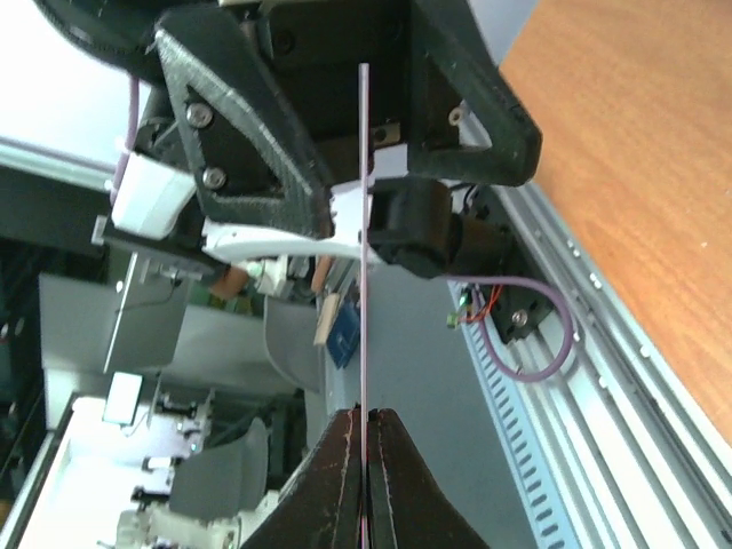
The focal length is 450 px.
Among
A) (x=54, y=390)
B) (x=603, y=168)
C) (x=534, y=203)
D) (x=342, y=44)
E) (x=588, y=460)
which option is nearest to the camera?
(x=342, y=44)

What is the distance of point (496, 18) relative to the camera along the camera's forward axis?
1.964 feet

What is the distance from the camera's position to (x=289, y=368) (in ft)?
3.299

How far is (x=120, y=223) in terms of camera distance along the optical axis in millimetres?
435

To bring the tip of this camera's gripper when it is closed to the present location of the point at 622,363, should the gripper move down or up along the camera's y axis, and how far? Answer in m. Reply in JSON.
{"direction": "down", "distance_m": 0.033}

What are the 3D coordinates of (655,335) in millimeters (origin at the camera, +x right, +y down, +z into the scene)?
(200, 44, 304)

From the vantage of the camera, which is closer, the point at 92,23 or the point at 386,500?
the point at 386,500

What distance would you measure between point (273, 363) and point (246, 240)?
600 millimetres

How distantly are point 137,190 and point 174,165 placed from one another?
82 mm

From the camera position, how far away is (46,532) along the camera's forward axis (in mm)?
3089

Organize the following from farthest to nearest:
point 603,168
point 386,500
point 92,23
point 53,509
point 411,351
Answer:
1. point 53,509
2. point 411,351
3. point 603,168
4. point 92,23
5. point 386,500

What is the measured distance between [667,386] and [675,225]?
0.358 ft

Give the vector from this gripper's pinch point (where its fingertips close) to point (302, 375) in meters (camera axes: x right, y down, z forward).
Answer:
(-0.134, 0.198, 0.904)

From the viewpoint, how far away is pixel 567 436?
1.146 feet

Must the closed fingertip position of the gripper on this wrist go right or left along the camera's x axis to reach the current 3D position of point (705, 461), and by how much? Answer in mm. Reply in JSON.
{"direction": "right", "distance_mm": 200}

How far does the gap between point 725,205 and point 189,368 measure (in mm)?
3260

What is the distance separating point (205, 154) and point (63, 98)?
0.538 m

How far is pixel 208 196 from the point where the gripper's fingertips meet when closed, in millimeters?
99

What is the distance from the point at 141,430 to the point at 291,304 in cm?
315.4

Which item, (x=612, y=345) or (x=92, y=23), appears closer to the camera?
(x=92, y=23)

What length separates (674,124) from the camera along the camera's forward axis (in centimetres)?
32.6

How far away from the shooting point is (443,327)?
557 millimetres

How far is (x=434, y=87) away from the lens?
16.0 cm

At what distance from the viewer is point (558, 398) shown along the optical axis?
0.366m

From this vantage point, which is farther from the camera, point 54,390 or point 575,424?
point 54,390

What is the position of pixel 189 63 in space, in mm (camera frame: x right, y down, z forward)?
(-47, -56, 121)

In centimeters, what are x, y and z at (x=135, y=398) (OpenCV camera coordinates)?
(-176.1, 98.7, 346.1)
